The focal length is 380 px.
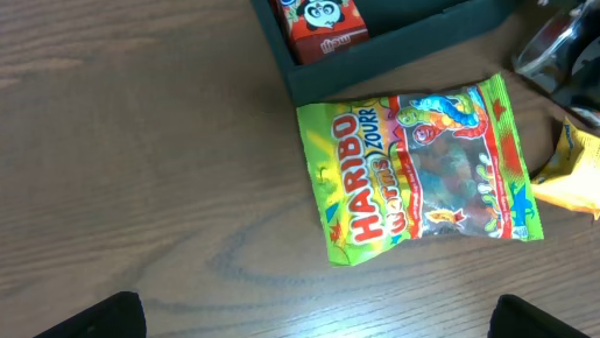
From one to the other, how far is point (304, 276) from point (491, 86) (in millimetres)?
231

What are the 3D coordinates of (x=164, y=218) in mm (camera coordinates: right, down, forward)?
(-118, 44, 336)

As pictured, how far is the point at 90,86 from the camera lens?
1.173 feet

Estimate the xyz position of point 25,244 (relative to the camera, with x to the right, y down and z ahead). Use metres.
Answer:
(-0.242, 0.066, 0.339)

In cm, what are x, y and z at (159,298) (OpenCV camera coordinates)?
(-12.1, 11.2, 32.5)

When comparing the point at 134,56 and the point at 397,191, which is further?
the point at 134,56

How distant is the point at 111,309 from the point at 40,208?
1.056ft

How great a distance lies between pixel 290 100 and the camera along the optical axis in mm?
346

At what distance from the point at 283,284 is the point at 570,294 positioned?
245 millimetres

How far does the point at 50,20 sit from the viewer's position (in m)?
0.37

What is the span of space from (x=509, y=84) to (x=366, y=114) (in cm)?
14.1

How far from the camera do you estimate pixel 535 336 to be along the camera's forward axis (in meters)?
0.07

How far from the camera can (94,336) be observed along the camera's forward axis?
76 millimetres

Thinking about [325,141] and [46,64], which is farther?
[46,64]

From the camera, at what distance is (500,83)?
32.4cm

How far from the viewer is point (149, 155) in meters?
0.34

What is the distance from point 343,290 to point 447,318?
0.09 metres

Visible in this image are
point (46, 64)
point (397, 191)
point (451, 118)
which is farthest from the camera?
point (46, 64)

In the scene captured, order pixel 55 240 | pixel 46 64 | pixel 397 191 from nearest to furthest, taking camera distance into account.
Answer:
pixel 397 191 < pixel 55 240 < pixel 46 64

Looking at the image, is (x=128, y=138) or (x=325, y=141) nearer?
(x=325, y=141)

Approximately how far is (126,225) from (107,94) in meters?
0.12

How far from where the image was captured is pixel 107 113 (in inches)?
13.89

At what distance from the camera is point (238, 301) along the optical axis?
32.2 cm
